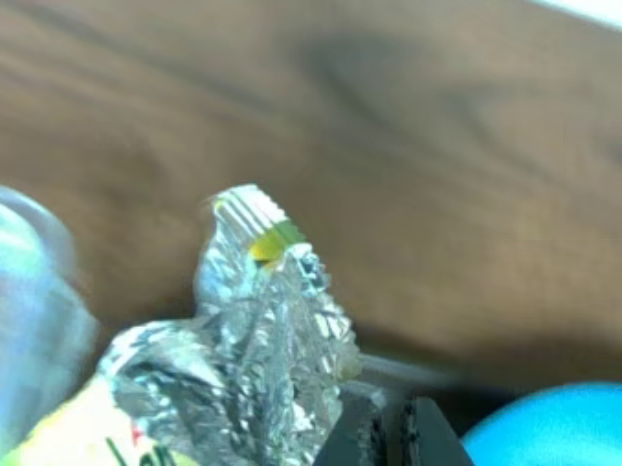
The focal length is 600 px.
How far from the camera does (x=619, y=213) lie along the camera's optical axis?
0.328 meters

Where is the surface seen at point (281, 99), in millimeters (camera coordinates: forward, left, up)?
(325, 15, 72)

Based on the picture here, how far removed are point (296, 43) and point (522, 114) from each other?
5.44 inches

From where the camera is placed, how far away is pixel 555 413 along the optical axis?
0.246 meters

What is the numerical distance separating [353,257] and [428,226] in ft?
0.147

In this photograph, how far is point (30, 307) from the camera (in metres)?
0.277

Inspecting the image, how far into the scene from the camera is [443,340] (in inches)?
11.55

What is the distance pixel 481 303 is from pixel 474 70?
0.465ft

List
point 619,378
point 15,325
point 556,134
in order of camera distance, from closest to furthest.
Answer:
point 15,325 → point 619,378 → point 556,134

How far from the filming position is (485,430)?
0.759 feet

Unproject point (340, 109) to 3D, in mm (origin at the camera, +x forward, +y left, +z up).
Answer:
(327, -17, 68)

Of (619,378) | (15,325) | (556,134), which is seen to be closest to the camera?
(15,325)

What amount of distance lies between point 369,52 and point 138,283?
178mm

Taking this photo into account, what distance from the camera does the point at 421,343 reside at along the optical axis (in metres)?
0.291

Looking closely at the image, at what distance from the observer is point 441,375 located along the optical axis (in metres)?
0.285

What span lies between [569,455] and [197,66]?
27.1cm

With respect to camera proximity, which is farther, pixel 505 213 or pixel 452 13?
pixel 452 13

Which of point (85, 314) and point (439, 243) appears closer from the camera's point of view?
point (85, 314)

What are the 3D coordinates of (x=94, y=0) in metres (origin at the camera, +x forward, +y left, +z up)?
(0.329, 0.113, 0.123)

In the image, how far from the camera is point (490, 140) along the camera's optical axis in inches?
13.10

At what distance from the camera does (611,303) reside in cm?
31.0

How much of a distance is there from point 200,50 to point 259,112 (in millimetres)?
47

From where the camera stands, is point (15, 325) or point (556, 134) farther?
point (556, 134)
